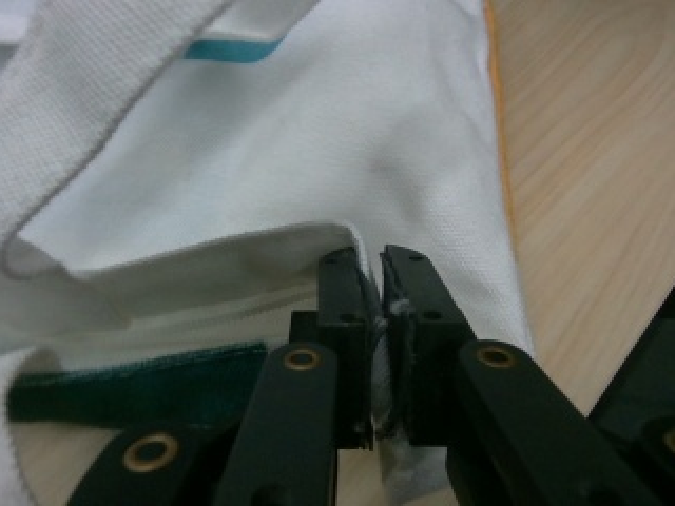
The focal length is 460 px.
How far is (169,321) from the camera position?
120 millimetres

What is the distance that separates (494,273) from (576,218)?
1.92 inches

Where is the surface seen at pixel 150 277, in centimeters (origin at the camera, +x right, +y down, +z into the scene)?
(-4.4, 0.6, 10.8)

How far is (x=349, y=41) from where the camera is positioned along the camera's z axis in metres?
0.173

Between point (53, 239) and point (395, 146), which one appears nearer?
point (53, 239)

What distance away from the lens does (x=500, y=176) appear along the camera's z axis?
156 mm

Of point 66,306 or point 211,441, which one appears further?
point 66,306

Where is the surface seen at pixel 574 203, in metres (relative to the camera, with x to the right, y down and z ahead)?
(0.079, -0.016, 0.152)

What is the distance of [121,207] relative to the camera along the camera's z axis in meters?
0.142

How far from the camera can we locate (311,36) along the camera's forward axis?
174 millimetres

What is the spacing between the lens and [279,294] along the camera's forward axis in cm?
12.5

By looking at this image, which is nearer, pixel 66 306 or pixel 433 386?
pixel 433 386

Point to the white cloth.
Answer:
(256, 135)

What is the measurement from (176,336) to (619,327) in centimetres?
12.4

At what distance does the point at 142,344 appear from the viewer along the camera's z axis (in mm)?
117

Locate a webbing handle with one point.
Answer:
(45, 127)

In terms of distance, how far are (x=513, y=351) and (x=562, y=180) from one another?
0.341 feet

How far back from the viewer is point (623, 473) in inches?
1.97

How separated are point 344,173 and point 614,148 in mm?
98
